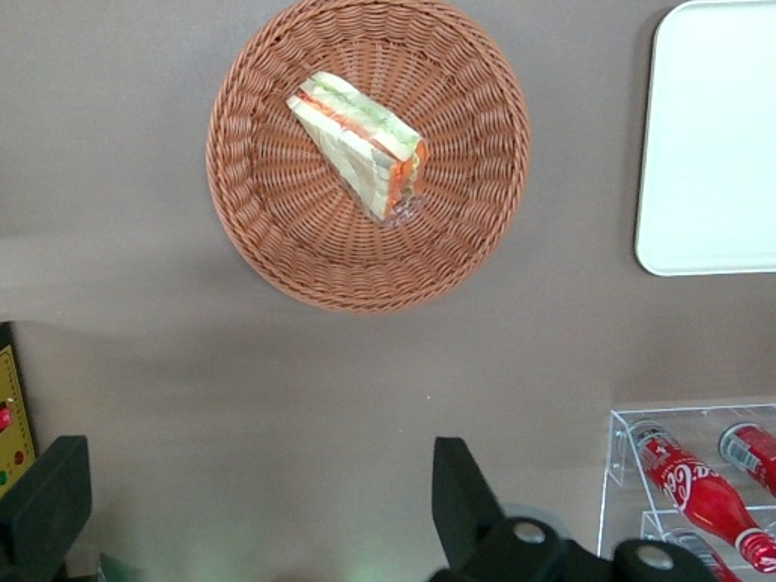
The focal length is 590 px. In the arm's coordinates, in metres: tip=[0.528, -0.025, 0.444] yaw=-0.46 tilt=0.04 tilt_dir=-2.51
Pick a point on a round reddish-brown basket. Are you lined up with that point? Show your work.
Round reddish-brown basket: at (277, 235)
Going straight down, the gripper lands at: (302, 225)
Offset right in the picture ≈ -0.025 m
Offset up in the picture ≈ -0.009 m
Picture right, in the arm's axes = (cos(yaw), sin(yaw)) = (cos(-0.46), sin(-0.46)) = (0.896, -0.444)
Picture up, in the arm's axes = (-sin(yaw), cos(yaw)) = (0.444, 0.896)
Move = offset right × picture right + offset up × picture up = -0.025 × (0.896, -0.444) + (-0.009) × (0.444, 0.896) = (-0.026, 0.003) m
Target = tip + move = (0.528, -0.025) + (-0.026, 0.003) = (0.502, -0.022) m
Distance to move = √((-0.026)² + 0.003²) = 0.026 m
Lined up (within 0.02 m)? 0.026 ≥ 0.02, so no
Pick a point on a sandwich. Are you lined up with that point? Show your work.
Sandwich: at (357, 142)
Going straight down, the gripper lands at: (302, 225)
Offset right in the picture ≈ 0.048 m
Offset up in the picture ≈ 0.082 m
Picture right, in the arm's axes = (cos(yaw), sin(yaw)) = (cos(-0.46), sin(-0.46)) = (0.896, -0.444)
Picture up, in the arm's axes = (-sin(yaw), cos(yaw)) = (0.444, 0.896)
Move = offset right × picture right + offset up × picture up = 0.048 × (0.896, -0.444) + 0.082 × (0.444, 0.896) = (0.079, 0.052) m
Target = tip + move = (0.528, -0.025) + (0.079, 0.052) = (0.607, 0.027) m
Distance to move = √(0.079² + 0.052²) = 0.095 m
Lined up (within 0.02 m)? 0.095 ≥ 0.02, so no
